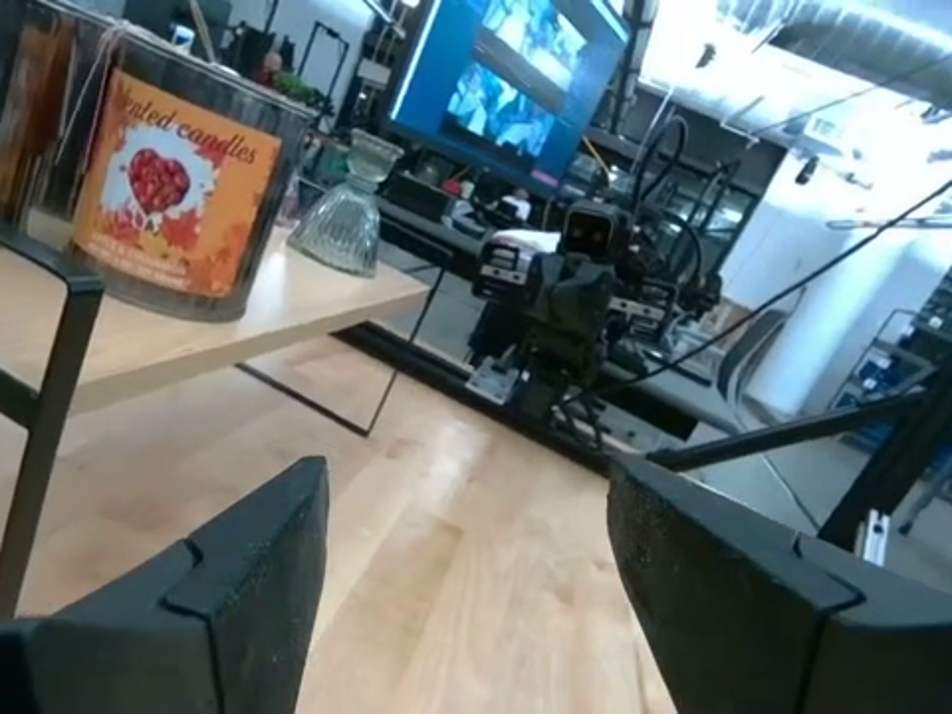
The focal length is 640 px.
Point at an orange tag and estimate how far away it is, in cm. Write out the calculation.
Location: (181, 159)
Edges: (141, 276), (197, 107)
Apparent span = √((197 - 141)² + (276 - 107)²) = 178 px
Physical span ≈ 6.5 cm
Distance = focal length · physical span / apparent span = 640 · 6.5 / 178 = 23.4 cm
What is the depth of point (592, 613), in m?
0.467
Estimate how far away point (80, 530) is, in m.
0.334
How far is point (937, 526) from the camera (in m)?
3.993
